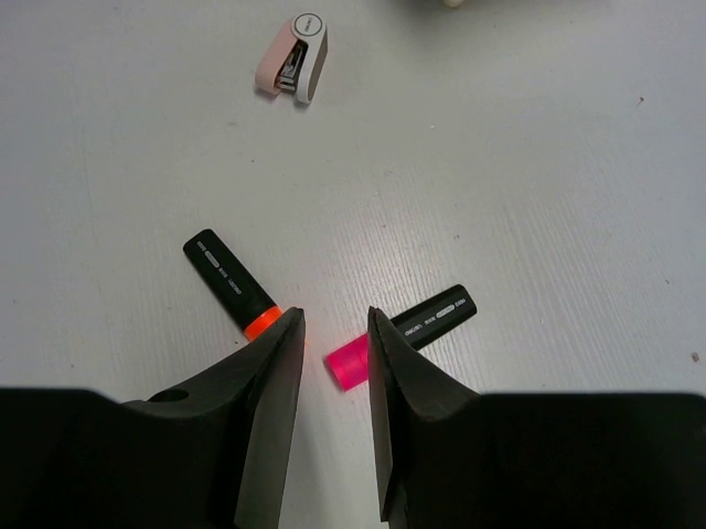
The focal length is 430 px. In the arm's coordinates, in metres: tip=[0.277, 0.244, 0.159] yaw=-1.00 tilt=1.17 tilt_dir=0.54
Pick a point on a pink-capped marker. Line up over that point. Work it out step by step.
Pink-capped marker: pixel (423, 324)
Going straight down, the gripper lands at: (328, 353)
Gap right in the picture ≈ 0.061 m
Gap up in the picture ≈ 0.019 m
Picture right, in the arm's axes = (cos(yaw), sin(yaw)) = (cos(-1.00), sin(-1.00)) = (0.540, -0.841)
Picture up, in the arm's axes = (-sin(yaw), cos(yaw)) = (0.841, 0.540)
Move = gap right × picture right + gap up × picture up = 0.061 × (0.540, -0.841) + 0.019 × (0.841, 0.540) = (0.049, -0.041) m
New position = tip + move = (0.277, 0.244) + (0.049, -0.041) = (0.326, 0.203) m
Distance to move = √(0.049² + (-0.041)²) = 0.064 m
Lined up already (within 0.02 m)? 0.064 ≥ 0.02, so no
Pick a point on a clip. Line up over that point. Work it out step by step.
Clip: pixel (290, 66)
Going straight down, the gripper lands at: (328, 353)
Gap right in the picture ≈ -0.034 m
Gap up in the picture ≈ 0.207 m
Picture right, in the arm's axes = (cos(yaw), sin(yaw)) = (cos(-1.00), sin(-1.00)) = (0.540, -0.841)
Picture up, in the arm's axes = (-sin(yaw), cos(yaw)) = (0.841, 0.540)
Move = gap right × picture right + gap up × picture up = -0.034 × (0.540, -0.841) + 0.207 × (0.841, 0.540) = (0.156, 0.140) m
New position = tip + move = (0.277, 0.244) + (0.156, 0.140) = (0.433, 0.384) m
Distance to move = √(0.156² + 0.140²) = 0.210 m
Lined up already (within 0.02 m)? 0.210 ≥ 0.02, so no
